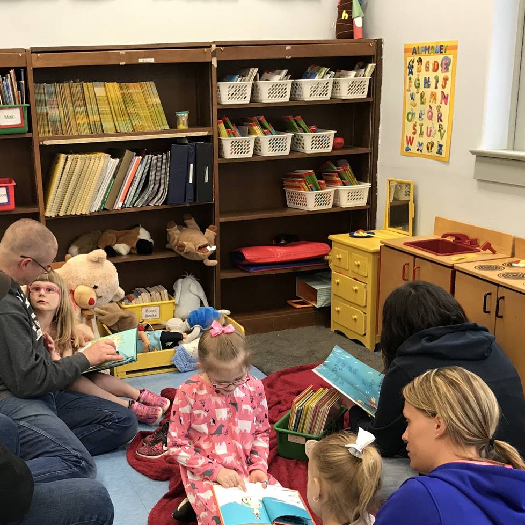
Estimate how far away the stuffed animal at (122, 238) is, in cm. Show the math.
Opposite edges: (96, 244), (153, 241)
Real size ~ 33.6 cm
Size in pixels = sqrt((153 - 96)**2 + (244 - 241)**2) = 57 px
Focal length ~ 790 px
Depth = focal length * real size / size in pixels = 790 * 33.6 / 57 = 465.7 cm
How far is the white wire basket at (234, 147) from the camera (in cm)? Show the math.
Opposite edges: (218, 148), (254, 146)
Real size ~ 21.0 cm
Size in pixels = sqrt((254 - 218)**2 + (148 - 146)**2) = 36 px
Depth = focal length * real size / size in pixels = 790 * 21.0 / 36 = 460.8 cm
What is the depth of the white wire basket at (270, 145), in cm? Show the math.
Opposite edges: (254, 145), (291, 143)
Real size ~ 22.0 cm
Size in pixels = sqrt((291 - 254)**2 + (145 - 143)**2) = 37 px
Depth = focal length * real size / size in pixels = 790 * 22.0 / 37 = 469.7 cm
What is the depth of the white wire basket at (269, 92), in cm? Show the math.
Opposite edges: (252, 91), (290, 91)
Real size ~ 22.2 cm
Size in pixels = 290 - 252 = 38 px
Depth = focal length * real size / size in pixels = 790 * 22.2 / 38 = 461.5 cm
